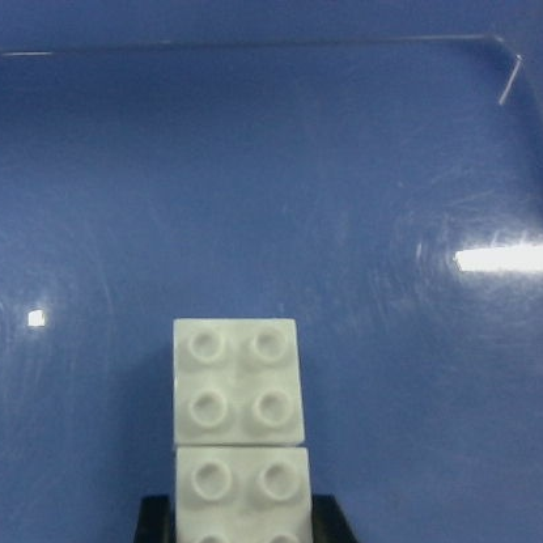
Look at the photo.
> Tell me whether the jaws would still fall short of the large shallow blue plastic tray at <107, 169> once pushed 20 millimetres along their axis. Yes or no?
yes
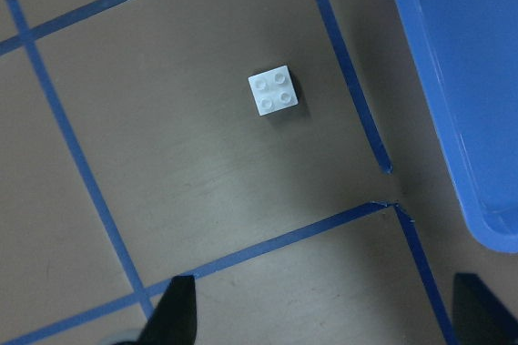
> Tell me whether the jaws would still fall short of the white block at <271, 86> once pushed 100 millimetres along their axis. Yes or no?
yes
